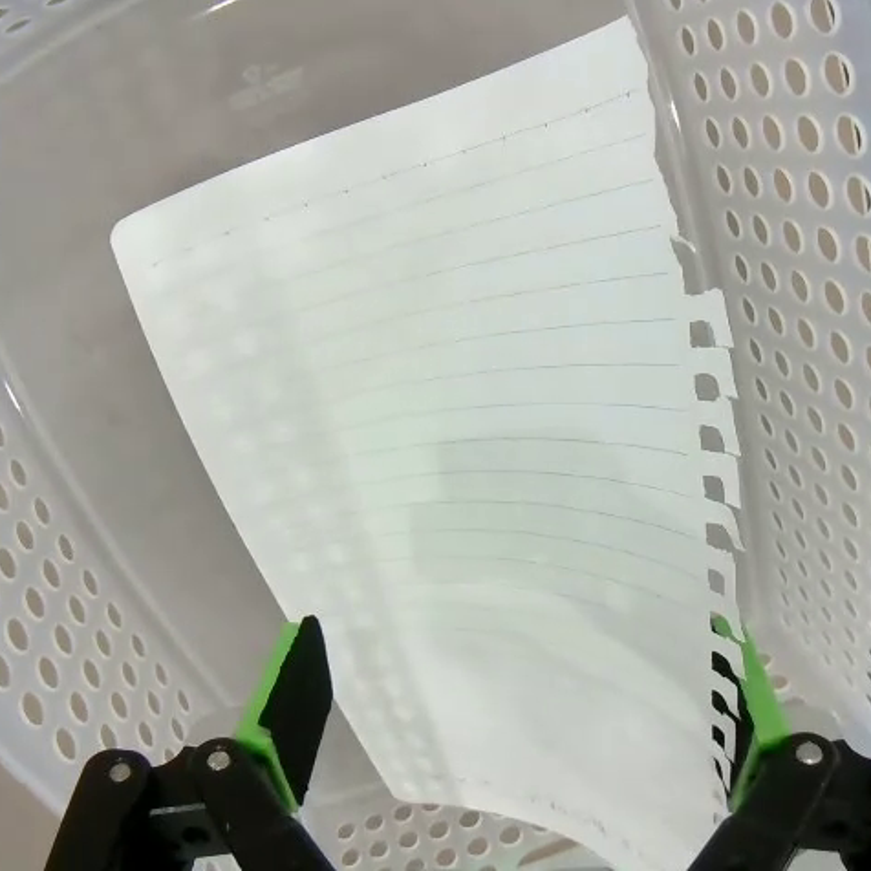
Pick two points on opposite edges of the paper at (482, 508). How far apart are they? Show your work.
Actual span ≈ 14.4 cm
Endpoints: (272, 589), (729, 415)
Apparent span = sqrt((729 - 272)^2 + (589 - 415)^2) = 489 px
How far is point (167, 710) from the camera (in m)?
0.162
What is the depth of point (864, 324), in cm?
12.6
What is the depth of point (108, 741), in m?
0.129
